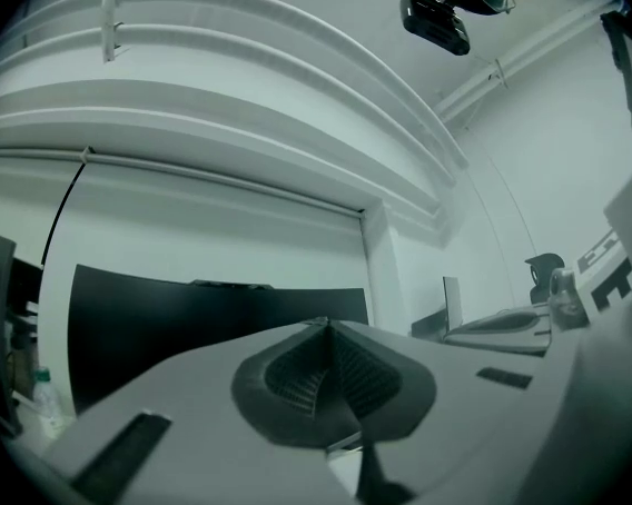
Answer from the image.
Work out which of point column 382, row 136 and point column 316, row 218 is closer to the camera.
Point column 316, row 218
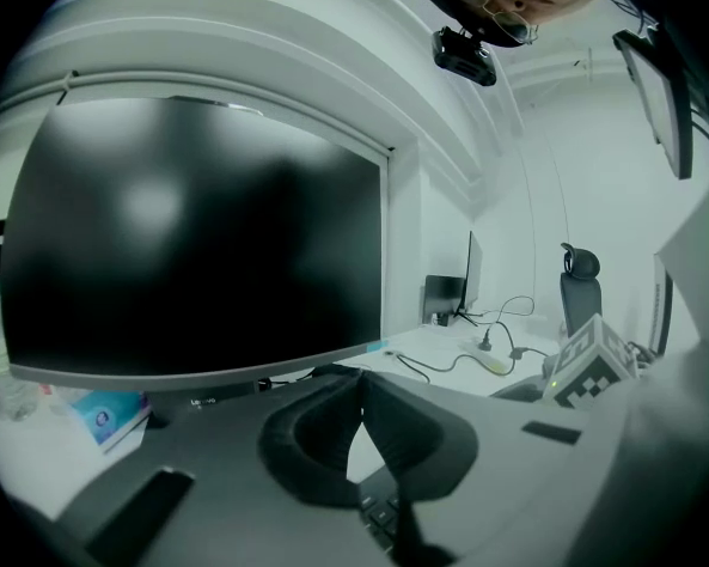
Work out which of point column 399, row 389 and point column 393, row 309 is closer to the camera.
Point column 399, row 389
